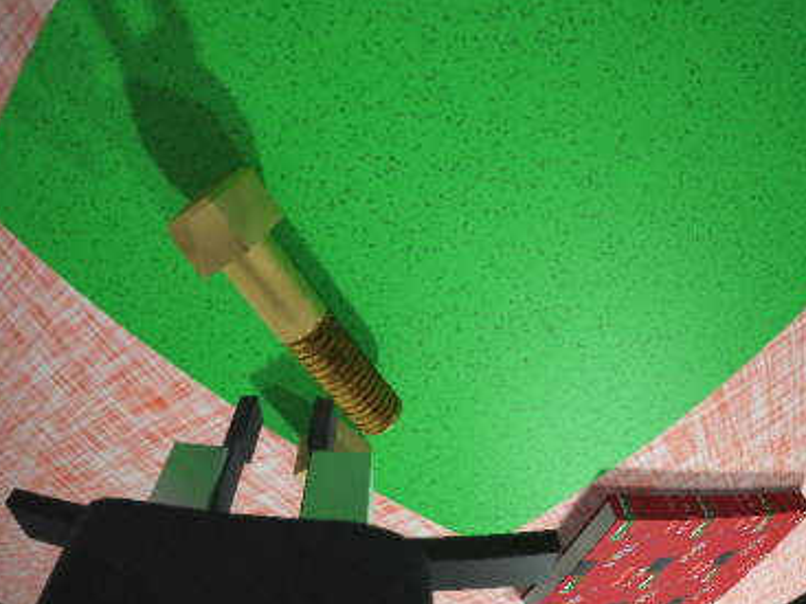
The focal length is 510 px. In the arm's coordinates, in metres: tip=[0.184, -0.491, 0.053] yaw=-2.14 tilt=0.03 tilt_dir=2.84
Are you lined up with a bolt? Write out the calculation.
Bolt: pixel (280, 293)
Spot straight below the gripper: (305, 343)
Gap right in the picture ≈ -0.006 m
Gap up in the picture ≈ 0.019 m
Picture right, in the arm's axes = (cos(yaw), sin(yaw)) = (cos(-2.14), sin(-2.14)) = (-0.539, -0.842)
Picture up, in the arm's axes = (-sin(yaw), cos(yaw)) = (0.842, -0.539)
Move = gap right * picture right + gap up * picture up = -0.006 * (-0.539, -0.842) + 0.019 * (0.842, -0.539) = (0.019, -0.005) m
Goal = tip + move = (0.184, -0.491) + (0.019, -0.005) = (0.203, -0.496) m
Length of the move = sqrt(0.019^2 + (-0.005)^2) = 0.01965 m
Lined up (within 0.02 m)? 0.01965 < 0.02, so yes
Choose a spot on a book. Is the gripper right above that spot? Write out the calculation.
Book: pixel (662, 554)
Spot straight below the gripper: (305, 343)
Gap right in the picture ≈ 0.186 m
Gap up in the picture ≈ -0.172 m
Picture right, in the arm's axes = (cos(yaw), sin(yaw)) = (cos(-2.14), sin(-2.14)) = (-0.539, -0.842)
Picture up, in the arm's axes = (-sin(yaw), cos(yaw)) = (0.842, -0.539)
Move = gap right * picture right + gap up * picture up = 0.186 * (-0.539, -0.842) + (-0.172) * (0.842, -0.539) = (-0.245, -0.064) m
Goal = tip + move = (0.184, -0.491) + (-0.245, -0.064) = (-0.061, -0.555) m
Length of the move = sqrt((-0.245)^2 + (-0.064)^2) = 0.253 m
Lined up (within 0.02 m)? 0.253 >= 0.02, so no
